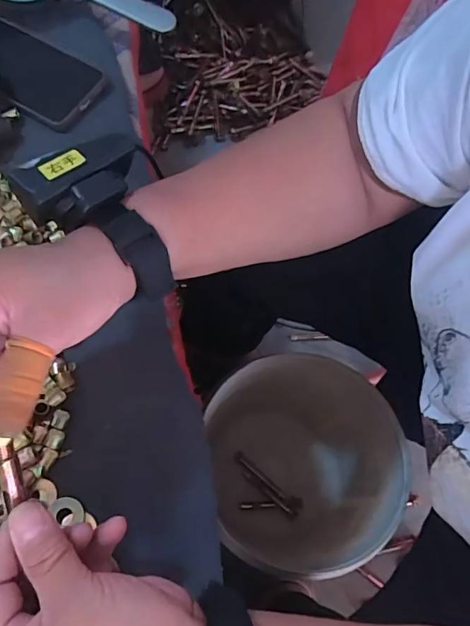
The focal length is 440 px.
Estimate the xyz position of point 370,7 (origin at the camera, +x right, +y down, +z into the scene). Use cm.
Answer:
(18.6, -42.9, 67.4)

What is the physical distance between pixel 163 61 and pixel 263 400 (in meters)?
0.789

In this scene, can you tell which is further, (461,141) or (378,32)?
(378,32)

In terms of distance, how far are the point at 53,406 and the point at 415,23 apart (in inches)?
28.31

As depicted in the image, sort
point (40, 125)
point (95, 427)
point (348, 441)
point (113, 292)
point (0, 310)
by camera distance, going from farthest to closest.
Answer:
point (348, 441), point (40, 125), point (95, 427), point (113, 292), point (0, 310)

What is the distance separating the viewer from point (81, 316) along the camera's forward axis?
0.223 m

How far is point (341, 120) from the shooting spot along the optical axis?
12.46 inches

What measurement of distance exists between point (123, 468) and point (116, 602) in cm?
10.7

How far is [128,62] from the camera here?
0.494 metres

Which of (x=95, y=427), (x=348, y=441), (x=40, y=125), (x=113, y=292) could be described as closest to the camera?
(x=113, y=292)

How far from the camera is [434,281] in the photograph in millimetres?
304

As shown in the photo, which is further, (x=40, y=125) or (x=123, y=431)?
(x=40, y=125)

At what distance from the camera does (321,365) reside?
0.600m

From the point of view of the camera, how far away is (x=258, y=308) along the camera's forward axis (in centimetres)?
49.0

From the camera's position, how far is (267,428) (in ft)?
2.573

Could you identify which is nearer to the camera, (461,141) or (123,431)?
(461,141)

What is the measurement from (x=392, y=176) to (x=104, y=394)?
24.7 centimetres

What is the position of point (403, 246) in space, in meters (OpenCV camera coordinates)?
(0.159, -0.061, 0.446)

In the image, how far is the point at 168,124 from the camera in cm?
103.2

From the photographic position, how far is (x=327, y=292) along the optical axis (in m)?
0.481

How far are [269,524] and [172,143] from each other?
0.825 m

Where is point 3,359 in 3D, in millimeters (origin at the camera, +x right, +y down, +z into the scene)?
(-111, 23, 200)

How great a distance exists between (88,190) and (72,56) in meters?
0.279
